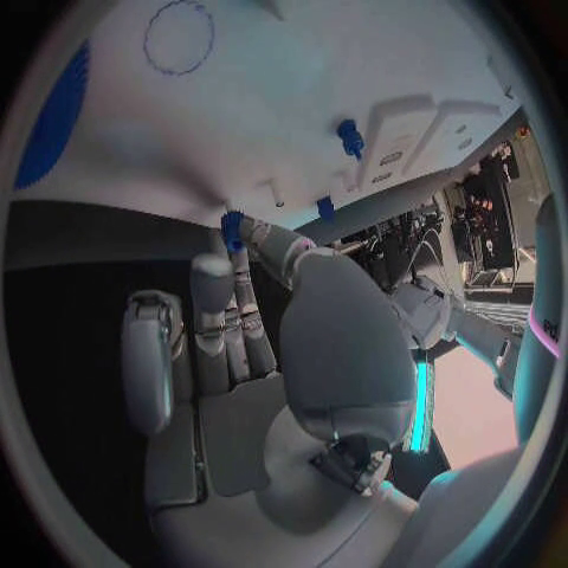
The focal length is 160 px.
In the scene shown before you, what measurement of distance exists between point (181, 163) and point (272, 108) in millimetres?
58

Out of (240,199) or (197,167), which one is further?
(240,199)

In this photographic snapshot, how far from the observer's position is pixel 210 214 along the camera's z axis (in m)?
0.142

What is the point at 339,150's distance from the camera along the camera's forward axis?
0.110 m

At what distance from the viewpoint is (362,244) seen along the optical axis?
4.608 ft

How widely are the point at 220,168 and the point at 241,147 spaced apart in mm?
20

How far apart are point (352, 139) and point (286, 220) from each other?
0.157 metres

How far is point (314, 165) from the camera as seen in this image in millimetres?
123

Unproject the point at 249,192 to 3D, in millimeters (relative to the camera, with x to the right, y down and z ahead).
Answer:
(-27, -67, 134)

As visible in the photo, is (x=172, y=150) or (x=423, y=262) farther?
(x=423, y=262)

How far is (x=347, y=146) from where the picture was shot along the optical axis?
87 mm

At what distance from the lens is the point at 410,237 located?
65.6cm

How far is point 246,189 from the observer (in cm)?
12.9

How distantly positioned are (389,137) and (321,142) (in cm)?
6.6

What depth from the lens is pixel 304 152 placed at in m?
0.104

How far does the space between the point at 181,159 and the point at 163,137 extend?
1.8 centimetres

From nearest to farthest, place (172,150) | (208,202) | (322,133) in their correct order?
1. (172,150)
2. (322,133)
3. (208,202)

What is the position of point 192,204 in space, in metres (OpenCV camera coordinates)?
(-0.072, -0.054, 0.116)

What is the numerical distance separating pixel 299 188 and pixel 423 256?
1583mm

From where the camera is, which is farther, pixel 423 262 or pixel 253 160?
pixel 423 262

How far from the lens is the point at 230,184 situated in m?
0.113

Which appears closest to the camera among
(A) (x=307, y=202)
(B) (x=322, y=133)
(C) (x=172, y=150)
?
(C) (x=172, y=150)

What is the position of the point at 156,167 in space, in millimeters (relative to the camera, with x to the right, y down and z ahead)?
(-71, -55, 68)
